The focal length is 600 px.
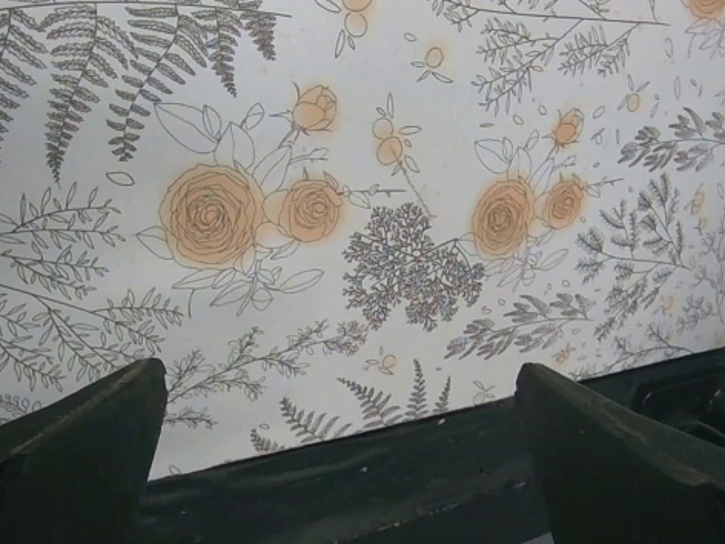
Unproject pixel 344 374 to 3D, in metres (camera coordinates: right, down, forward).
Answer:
(-0.008, 0.048, 0.284)

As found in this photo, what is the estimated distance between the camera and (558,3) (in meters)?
0.277

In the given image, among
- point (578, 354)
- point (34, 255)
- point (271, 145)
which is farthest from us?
point (578, 354)

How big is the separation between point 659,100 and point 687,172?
0.058 meters

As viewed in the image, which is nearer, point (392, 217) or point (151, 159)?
point (151, 159)

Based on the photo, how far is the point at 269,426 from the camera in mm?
271

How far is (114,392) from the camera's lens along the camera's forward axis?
4.57 inches

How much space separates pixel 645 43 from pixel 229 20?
0.218 metres

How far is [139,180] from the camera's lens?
0.210 meters

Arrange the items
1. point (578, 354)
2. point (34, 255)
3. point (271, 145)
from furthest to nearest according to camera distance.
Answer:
point (578, 354), point (271, 145), point (34, 255)

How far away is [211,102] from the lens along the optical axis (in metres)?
0.214

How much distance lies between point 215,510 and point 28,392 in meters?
0.105

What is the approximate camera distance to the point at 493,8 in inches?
10.27

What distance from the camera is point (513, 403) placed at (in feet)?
1.183

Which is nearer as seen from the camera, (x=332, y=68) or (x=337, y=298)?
(x=332, y=68)

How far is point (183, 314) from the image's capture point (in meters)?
0.233

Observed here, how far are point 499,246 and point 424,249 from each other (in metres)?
0.047

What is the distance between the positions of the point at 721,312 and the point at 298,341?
1.113ft

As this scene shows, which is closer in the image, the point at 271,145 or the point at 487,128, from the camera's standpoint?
the point at 271,145

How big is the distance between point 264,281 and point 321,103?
74 millimetres

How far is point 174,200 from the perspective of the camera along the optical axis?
0.716ft

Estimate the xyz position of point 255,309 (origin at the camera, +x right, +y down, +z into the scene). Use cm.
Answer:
(-4.4, 1.6, 24.9)

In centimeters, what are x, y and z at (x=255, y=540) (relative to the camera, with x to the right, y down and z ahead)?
(-5.3, 13.3, 29.0)
